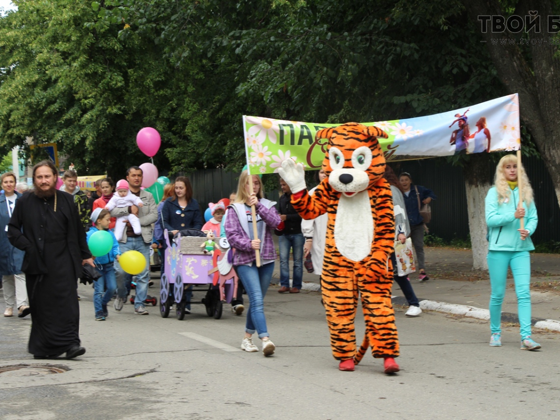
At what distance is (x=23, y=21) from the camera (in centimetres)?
2866

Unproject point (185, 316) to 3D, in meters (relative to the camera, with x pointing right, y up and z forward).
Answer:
(-1.28, -1.43, 10.12)

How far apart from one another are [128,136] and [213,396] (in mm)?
24587

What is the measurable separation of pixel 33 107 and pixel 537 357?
2434cm

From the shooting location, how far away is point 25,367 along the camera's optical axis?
6697 mm

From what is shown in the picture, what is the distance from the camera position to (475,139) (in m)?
8.36

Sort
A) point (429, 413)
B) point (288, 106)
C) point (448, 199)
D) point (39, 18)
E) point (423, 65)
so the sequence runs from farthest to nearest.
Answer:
point (39, 18)
point (448, 199)
point (288, 106)
point (423, 65)
point (429, 413)

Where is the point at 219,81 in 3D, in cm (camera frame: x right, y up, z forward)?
(-154, 329, 1916)

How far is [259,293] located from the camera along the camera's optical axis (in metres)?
7.27

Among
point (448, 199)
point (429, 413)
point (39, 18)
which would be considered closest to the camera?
point (429, 413)

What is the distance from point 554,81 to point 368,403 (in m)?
7.30

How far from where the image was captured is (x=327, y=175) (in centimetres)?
658

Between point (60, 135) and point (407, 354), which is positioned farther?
point (60, 135)

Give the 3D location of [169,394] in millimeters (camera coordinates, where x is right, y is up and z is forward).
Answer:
(-827, -1374, 5618)

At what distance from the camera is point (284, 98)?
1645cm

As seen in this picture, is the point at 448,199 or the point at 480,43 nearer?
the point at 480,43

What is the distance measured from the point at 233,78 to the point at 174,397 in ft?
44.8

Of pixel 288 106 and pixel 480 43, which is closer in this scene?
pixel 480 43

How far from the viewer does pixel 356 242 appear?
20.7 feet

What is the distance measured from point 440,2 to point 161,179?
7611mm

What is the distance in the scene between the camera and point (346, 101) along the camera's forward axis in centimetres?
1366

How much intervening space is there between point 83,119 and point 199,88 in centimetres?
859

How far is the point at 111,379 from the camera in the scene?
6.12m
